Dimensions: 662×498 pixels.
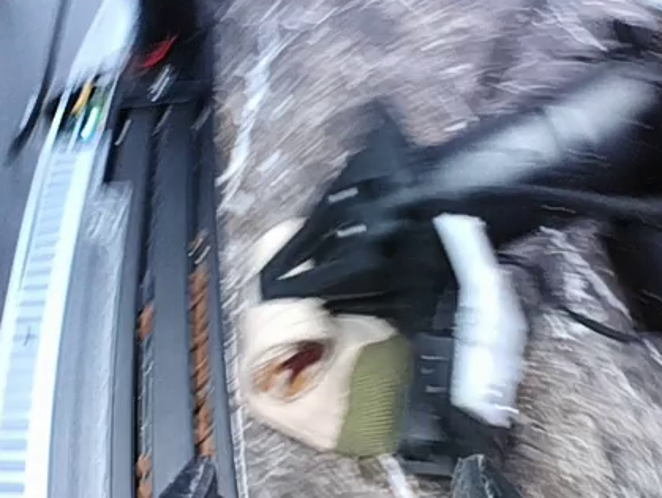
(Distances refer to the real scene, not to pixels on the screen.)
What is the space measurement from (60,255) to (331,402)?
174 mm

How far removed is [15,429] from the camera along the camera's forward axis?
22.2cm

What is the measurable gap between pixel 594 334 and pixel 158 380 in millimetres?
237

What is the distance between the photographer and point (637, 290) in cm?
21.6

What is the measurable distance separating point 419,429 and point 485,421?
0.074 ft

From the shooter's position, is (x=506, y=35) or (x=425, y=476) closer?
(x=425, y=476)

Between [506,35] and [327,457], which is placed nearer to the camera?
[327,457]

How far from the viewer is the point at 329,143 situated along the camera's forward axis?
0.37 metres

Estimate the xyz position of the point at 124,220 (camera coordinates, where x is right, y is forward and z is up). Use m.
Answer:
(-0.124, 0.308, 0.016)

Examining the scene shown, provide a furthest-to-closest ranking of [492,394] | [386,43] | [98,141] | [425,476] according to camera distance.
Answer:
[386,43] → [98,141] → [425,476] → [492,394]

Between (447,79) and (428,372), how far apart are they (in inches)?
12.48

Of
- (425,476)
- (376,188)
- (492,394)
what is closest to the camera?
(492,394)

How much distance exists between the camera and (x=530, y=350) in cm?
27.5

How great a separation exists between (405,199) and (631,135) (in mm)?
93

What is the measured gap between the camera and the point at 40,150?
342mm

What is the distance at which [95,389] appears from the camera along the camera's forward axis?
0.24m

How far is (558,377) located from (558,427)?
0.03 meters

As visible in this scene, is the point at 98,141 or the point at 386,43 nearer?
the point at 98,141

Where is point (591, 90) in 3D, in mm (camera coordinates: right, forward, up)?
(103, 190, 61)

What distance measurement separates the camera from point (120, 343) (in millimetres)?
259

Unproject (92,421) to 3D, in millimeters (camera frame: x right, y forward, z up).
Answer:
(-112, 231, -82)

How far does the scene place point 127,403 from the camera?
24.0 cm

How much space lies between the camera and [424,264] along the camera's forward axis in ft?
0.68
